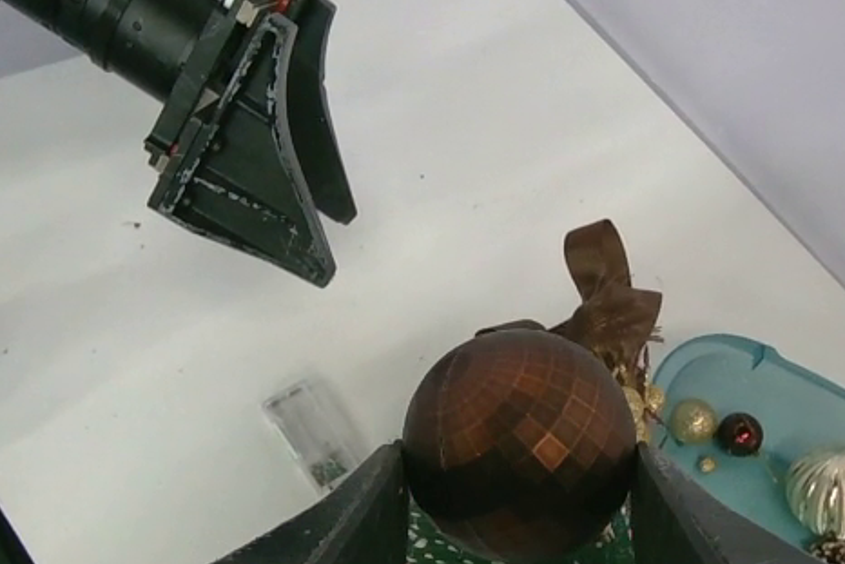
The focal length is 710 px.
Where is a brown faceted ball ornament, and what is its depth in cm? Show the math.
Position in the image: (521, 427)
Edge pixels: (437, 363), (603, 529)
Size in pixels = √((603 − 437)² + (529 − 363)²) = 235 px
Real size ≈ 4.7 cm
Depth = focal length × real size / size in pixels = 710 × 4.7 / 235 = 14.2 cm
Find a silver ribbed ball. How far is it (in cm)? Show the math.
Position in the image: (835, 486)
Edge pixels: (837, 448), (837, 539)
Size in pixels = 539 − 448 = 91 px
Real size ≈ 7.0 cm
Depth = focal length × real size / size in pixels = 710 × 7.0 / 91 = 54.6 cm
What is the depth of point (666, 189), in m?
0.720
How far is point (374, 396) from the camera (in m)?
0.541
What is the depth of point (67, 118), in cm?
57.3
